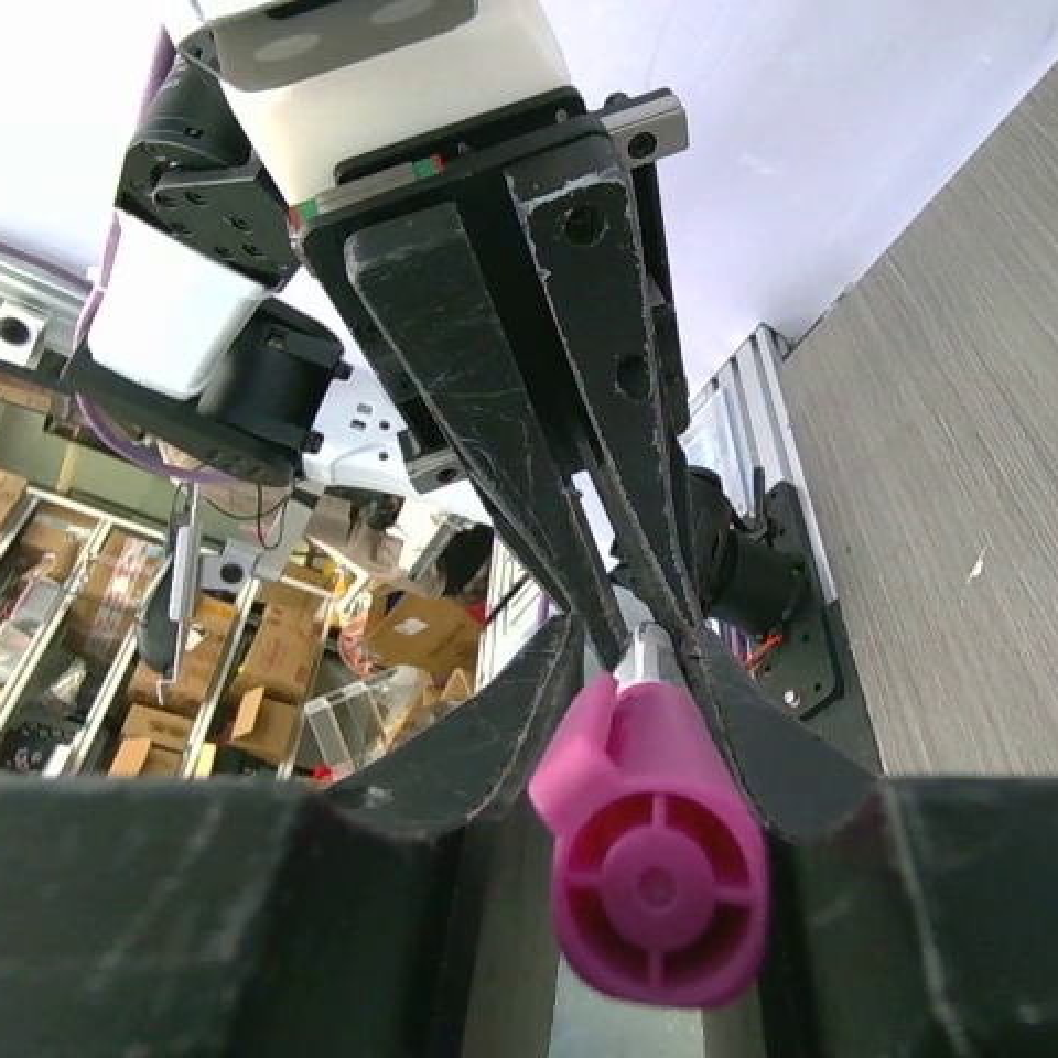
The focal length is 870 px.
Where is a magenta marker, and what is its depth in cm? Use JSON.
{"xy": [657, 843], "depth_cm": 5.6}
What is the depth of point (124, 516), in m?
3.542
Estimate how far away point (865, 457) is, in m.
0.609
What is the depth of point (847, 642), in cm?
55.3
